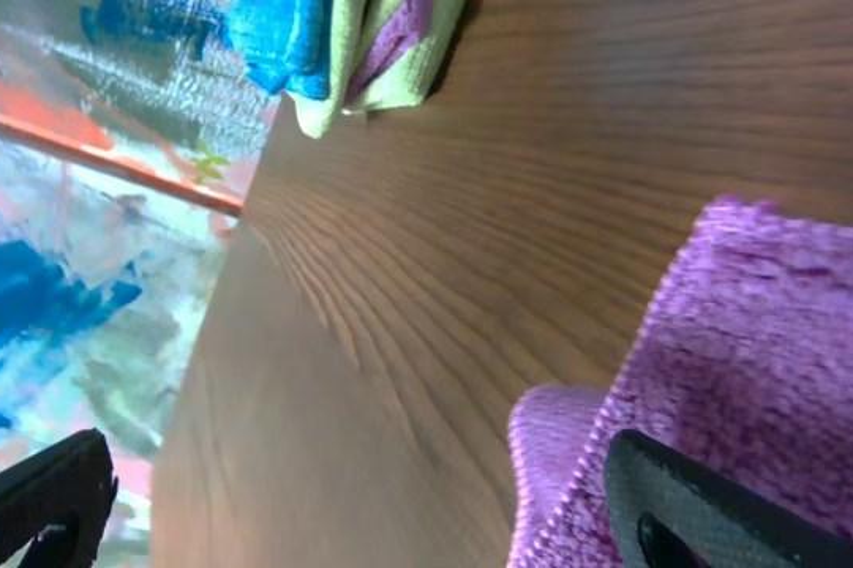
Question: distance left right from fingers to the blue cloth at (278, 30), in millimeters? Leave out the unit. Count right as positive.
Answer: -53

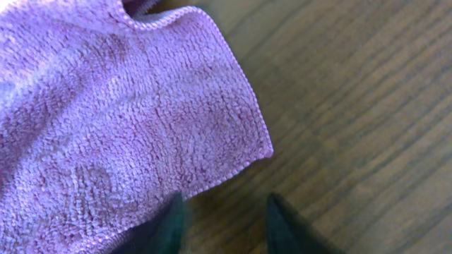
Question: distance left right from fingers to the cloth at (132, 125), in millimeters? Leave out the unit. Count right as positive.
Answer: -45

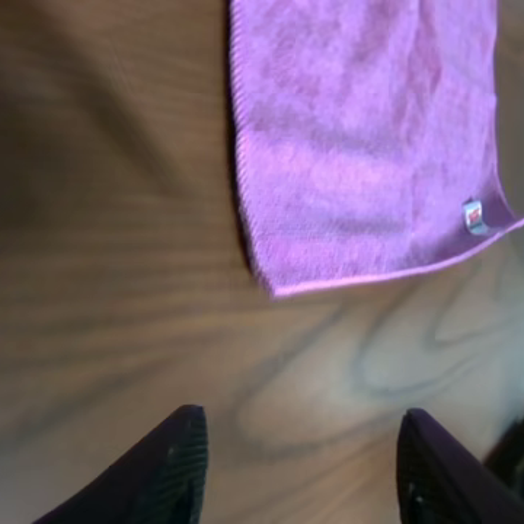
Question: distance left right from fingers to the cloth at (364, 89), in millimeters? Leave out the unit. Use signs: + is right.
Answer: +35

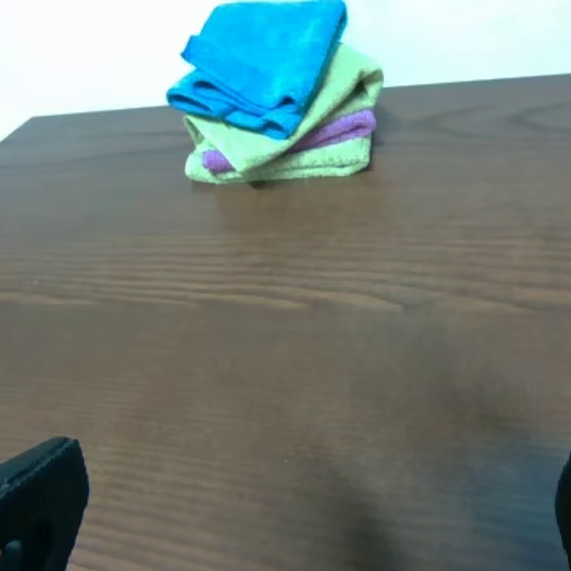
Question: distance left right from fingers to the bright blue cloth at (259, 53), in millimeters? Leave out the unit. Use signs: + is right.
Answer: -50

